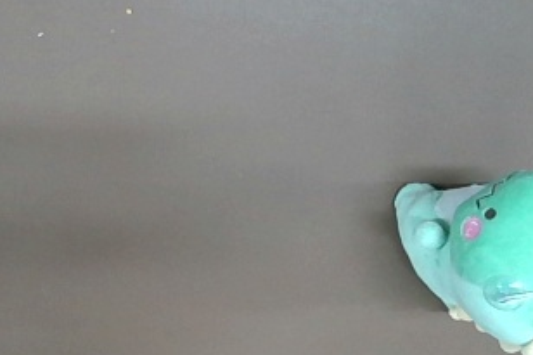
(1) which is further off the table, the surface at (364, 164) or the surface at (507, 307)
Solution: the surface at (507, 307)
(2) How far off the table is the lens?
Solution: 60.0cm
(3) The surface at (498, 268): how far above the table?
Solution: 16.8cm
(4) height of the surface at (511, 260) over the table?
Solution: 17.0cm
